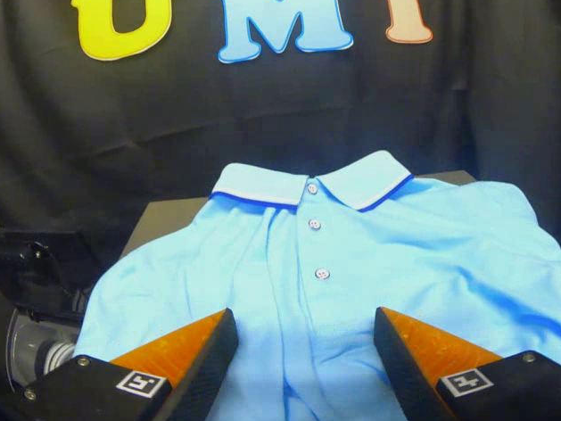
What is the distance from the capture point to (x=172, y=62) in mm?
633

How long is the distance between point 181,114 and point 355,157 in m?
0.52

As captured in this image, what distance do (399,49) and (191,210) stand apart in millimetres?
753

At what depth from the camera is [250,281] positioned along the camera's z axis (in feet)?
0.62

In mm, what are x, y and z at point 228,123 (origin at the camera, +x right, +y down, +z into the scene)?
(-143, -263, 742)

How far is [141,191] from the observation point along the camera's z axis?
0.79m

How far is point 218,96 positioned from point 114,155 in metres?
0.35

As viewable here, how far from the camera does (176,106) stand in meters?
0.69

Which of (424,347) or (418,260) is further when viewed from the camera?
(418,260)

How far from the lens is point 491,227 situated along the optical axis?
0.638 feet

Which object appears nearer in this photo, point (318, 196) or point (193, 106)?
point (318, 196)

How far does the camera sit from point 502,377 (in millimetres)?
56

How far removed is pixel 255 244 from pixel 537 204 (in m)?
0.91

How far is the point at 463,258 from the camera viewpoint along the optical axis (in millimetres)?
177

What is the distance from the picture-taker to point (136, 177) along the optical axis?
2.499 ft

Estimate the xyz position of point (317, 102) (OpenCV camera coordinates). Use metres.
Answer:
(0.096, -0.332, 0.728)

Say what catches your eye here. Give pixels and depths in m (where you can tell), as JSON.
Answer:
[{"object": "black cloth wall", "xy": [537, 82], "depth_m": 0.497}, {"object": "dark table", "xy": [160, 218], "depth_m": 0.295}, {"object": "grey ribbed tube", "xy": [43, 349]}, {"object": "black panel", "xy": [24, 266]}]
